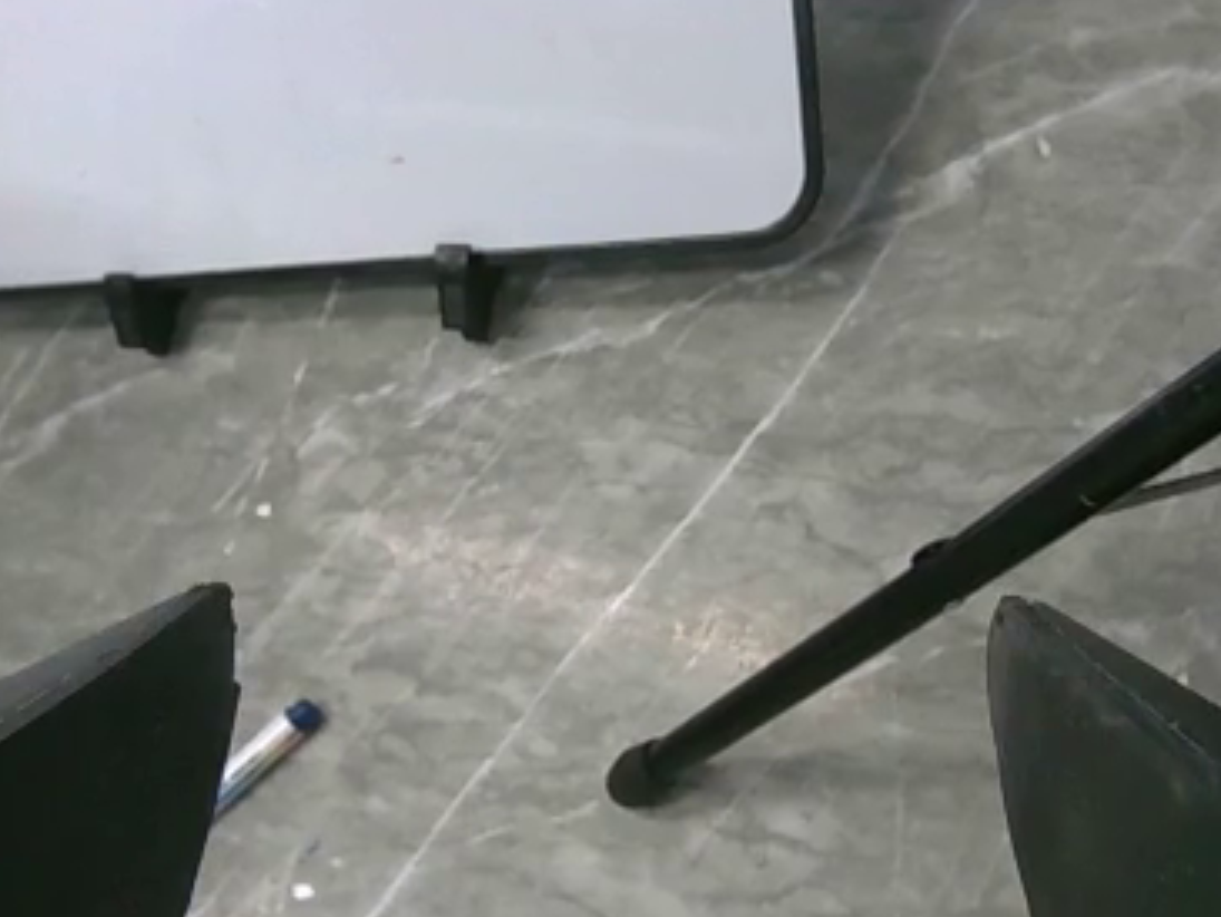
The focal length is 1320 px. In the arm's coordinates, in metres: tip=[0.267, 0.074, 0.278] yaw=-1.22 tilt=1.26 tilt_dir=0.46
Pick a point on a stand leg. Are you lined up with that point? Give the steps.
Stand leg: pixel (1068, 513)
Where the gripper would land if it went straight down: (959, 827)
Gap right in the picture ≈ 0.045 m
Gap up in the picture ≈ 0.047 m
Picture right, in the arm's axes = (cos(yaw), sin(yaw)) = (cos(-1.22), sin(-1.22)) = (0.344, -0.939)
Picture up, in the arm's axes = (-sin(yaw), cos(yaw)) = (0.939, 0.344)
Move = gap right · picture right + gap up · picture up = 0.045 · (0.344, -0.939) + 0.047 · (0.939, 0.344) = (0.060, -0.026) m
New position = tip + move = (0.267, 0.074) + (0.060, -0.026) = (0.327, 0.048) m
Length of the move = √(0.060² + (-0.026)²) = 0.065 m
Lined up (within 0.02 m)? 0.065 ≥ 0.02, so no
